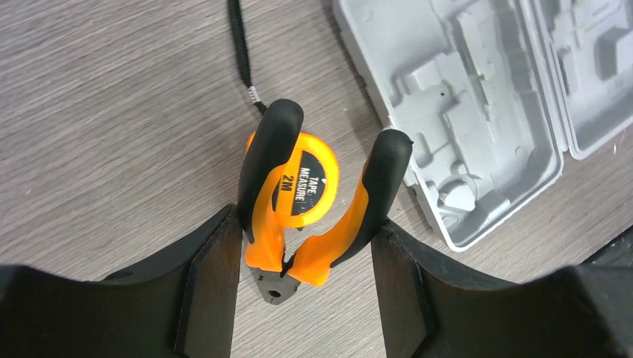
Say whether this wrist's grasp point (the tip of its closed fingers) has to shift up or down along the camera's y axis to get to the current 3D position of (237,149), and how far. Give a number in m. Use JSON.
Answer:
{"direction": "up", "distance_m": 0.037}

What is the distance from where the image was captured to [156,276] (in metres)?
0.073

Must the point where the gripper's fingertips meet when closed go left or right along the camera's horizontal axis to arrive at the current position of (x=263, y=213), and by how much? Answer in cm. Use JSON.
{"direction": "left", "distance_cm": 1.8}

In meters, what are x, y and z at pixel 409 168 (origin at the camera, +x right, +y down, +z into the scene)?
(0.062, -0.007, 0.214)

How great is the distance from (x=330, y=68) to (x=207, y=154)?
0.093 m

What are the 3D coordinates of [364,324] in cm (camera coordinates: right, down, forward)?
(3.8, 11.5, 25.5)

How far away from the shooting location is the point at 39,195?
0.170 m

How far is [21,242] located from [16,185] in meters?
0.032

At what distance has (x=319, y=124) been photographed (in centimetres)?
21.1

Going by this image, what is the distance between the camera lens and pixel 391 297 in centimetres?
10.6

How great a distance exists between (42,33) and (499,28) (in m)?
0.278

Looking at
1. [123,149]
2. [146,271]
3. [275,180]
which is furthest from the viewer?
[123,149]

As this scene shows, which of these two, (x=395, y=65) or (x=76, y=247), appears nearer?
(x=76, y=247)

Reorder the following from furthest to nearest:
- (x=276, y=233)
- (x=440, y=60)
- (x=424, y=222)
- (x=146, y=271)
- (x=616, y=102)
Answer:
(x=616, y=102) > (x=424, y=222) > (x=440, y=60) > (x=276, y=233) > (x=146, y=271)

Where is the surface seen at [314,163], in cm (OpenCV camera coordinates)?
(-0.1, -1.0, 19.3)

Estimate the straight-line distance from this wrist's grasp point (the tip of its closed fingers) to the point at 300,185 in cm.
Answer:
4.6

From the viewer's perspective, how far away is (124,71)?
0.171 meters

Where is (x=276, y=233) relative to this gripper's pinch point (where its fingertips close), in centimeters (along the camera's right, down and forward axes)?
(-1.6, 0.8, 0.7)

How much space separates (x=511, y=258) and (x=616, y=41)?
196 millimetres

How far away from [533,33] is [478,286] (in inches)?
9.25

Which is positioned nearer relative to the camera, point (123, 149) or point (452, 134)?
point (123, 149)

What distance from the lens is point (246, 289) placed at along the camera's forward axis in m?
0.218

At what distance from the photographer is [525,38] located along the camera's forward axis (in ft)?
0.732

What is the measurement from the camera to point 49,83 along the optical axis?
0.162m

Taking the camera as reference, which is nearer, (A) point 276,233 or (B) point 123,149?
(A) point 276,233

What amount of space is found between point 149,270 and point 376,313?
216 millimetres

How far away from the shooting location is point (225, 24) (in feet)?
0.596
